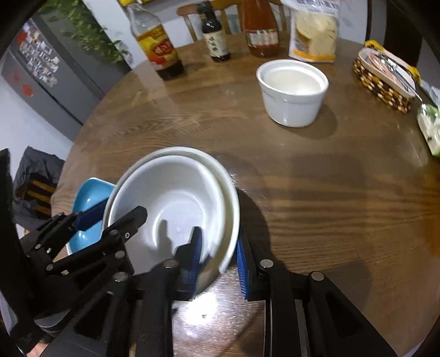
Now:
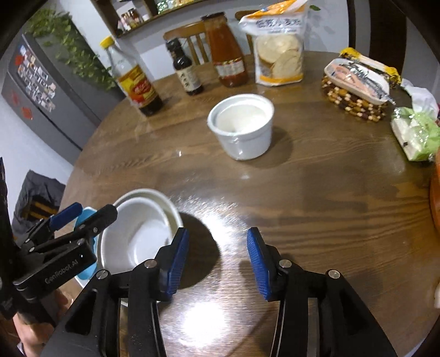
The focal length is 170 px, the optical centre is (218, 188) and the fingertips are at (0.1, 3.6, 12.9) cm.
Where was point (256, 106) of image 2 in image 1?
[306, 74]
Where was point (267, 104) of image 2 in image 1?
[319, 73]
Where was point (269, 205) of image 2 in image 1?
[318, 179]
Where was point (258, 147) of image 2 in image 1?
[307, 116]
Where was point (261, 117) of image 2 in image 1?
[313, 86]
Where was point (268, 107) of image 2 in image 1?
[322, 76]
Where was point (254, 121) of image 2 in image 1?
[303, 88]
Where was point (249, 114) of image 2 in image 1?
[298, 80]
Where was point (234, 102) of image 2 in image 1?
[281, 66]
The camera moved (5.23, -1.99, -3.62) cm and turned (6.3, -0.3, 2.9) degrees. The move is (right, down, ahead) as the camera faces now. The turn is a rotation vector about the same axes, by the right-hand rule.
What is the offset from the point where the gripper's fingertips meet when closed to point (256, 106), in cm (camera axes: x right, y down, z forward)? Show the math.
Same point in image 1: (306, 74)
Lens distortion: too large to triangulate
Depth by eye ~ 21.6 cm
Right of the camera ~ 5.3 cm
Down from the camera ~ -11.5 cm
From the fingertips = (right, down, depth) - fingertips = (5.3, -11.5, 21.6) - (0.1, 3.6, 12.9) = (5.2, -15.1, 8.7) cm
Between the fingers? no
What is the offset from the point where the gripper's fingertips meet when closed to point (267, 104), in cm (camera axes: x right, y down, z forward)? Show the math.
Same point in image 1: (319, 73)
Lens distortion: too large to triangulate
Depth by eye ~ 19.8 cm
Right of the camera ~ 6.5 cm
Down from the camera ~ -11.1 cm
From the fingertips = (right, down, depth) - fingertips = (6.5, -11.1, 19.8) - (0.1, 3.6, 12.9) = (6.4, -14.7, 6.9) cm
Between the fingers? no
